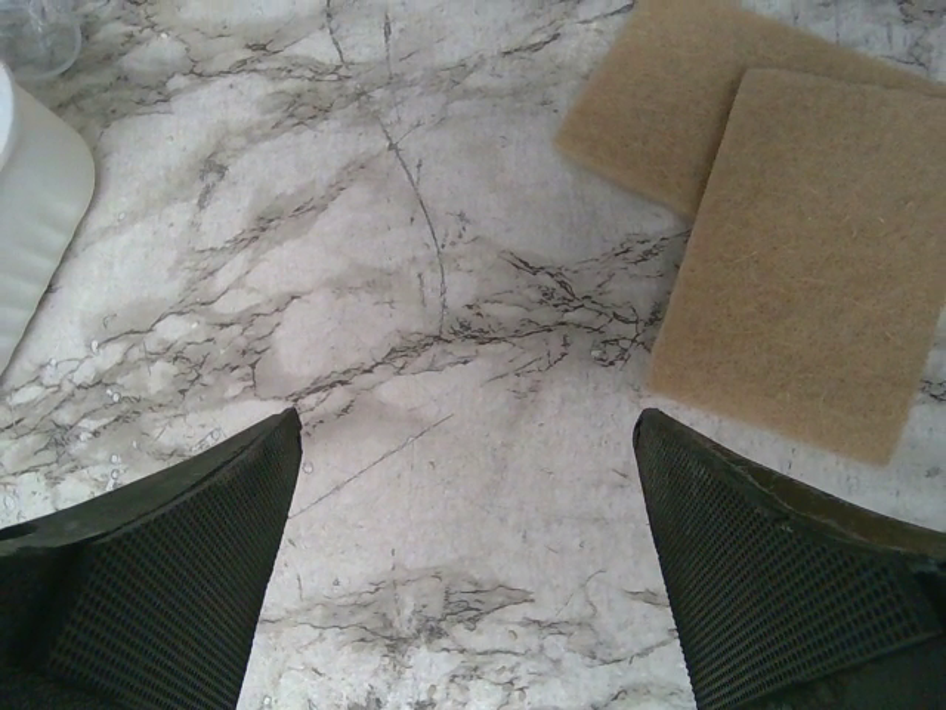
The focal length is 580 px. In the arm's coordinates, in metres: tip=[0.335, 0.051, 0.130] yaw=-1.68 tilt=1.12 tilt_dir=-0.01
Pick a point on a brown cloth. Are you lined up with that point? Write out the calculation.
Brown cloth: pixel (809, 292)
Where the gripper would land if lowered straight down: (516, 457)
Offset right in the picture: about 0.123 m
Offset up in the picture: about 0.063 m
Picture right, in the arm's axes = (cos(yaw), sin(yaw)) = (cos(-1.68), sin(-1.68)) = (-0.109, -0.994)
Picture up, in the arm's axes = (-sin(yaw), cos(yaw)) = (0.994, -0.109)
Move = offset right * picture right + offset up * picture up = 0.123 * (-0.109, -0.994) + 0.063 * (0.994, -0.109) = (0.049, -0.129) m
New position = tip + move = (0.335, 0.051) + (0.049, -0.129) = (0.384, -0.078) m
Length of the move = sqrt(0.049^2 + (-0.129)^2) = 0.138 m
Lined up (within 0.02 m)? 0.138 >= 0.02, so no
